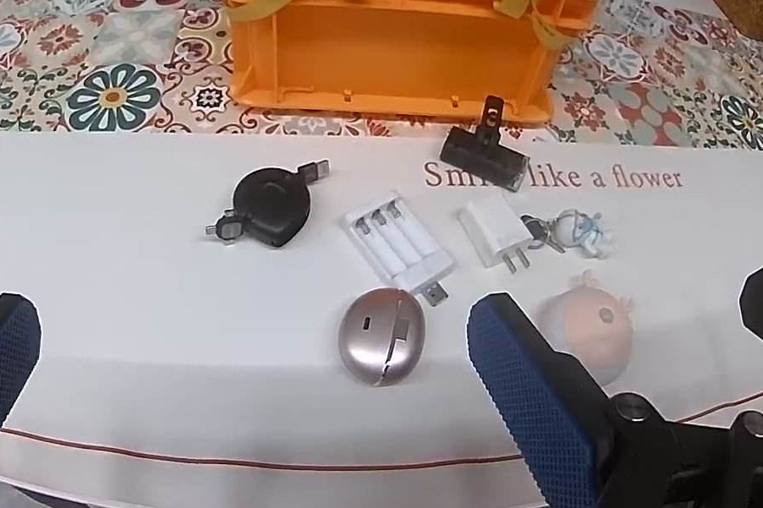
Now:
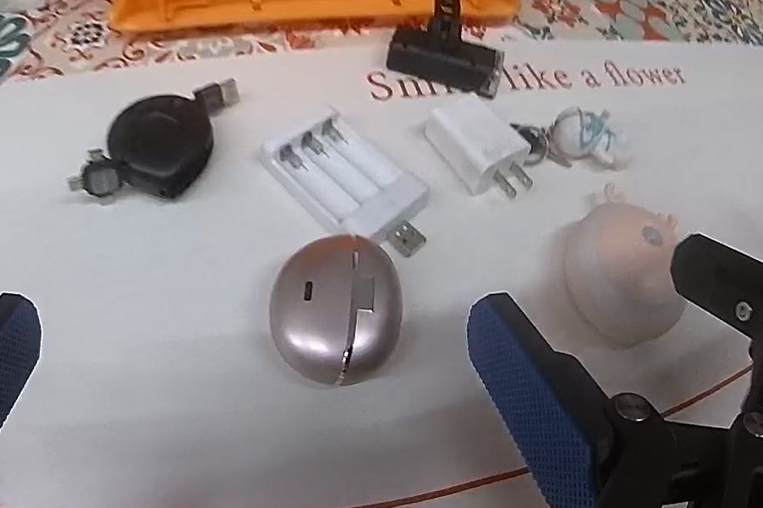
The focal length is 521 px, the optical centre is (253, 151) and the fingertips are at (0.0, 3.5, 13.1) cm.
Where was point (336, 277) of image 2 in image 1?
[385, 316]
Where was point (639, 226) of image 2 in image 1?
[598, 308]
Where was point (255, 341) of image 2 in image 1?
[328, 352]
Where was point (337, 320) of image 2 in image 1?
[382, 344]
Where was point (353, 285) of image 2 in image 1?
[395, 322]
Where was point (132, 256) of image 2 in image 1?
[246, 285]
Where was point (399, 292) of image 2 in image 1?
[424, 330]
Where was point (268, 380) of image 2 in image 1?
[334, 379]
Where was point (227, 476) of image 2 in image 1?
[298, 437]
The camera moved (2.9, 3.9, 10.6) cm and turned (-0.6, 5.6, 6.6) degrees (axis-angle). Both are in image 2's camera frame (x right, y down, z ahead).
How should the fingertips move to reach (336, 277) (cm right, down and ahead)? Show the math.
Same point in image 1: (385, 316)
Lens distortion: too large to triangulate
Depth by eye ≈ 19.4 cm
Right of the camera ≈ 3.2 cm
Down from the camera ≈ 4.8 cm
Offset = (right, down, depth) − fingertips = (3.2, 4.8, 19.4) − (0.0, 3.5, 13.1) = (3.2, 1.3, 6.3) cm
Would closing now pinch that exact spot? no
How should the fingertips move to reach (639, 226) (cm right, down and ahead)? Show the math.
Same point in image 1: (598, 308)
Lens distortion: too large to triangulate
Depth by eye ≈ 19.1 cm
Right of the camera ≈ 17.9 cm
Down from the camera ≈ 3.5 cm
Offset = (right, down, depth) − fingertips = (17.9, 3.5, 19.1) − (0.0, 3.5, 13.1) = (17.9, 0.0, 6.0) cm
Would closing now pinch that exact spot? no
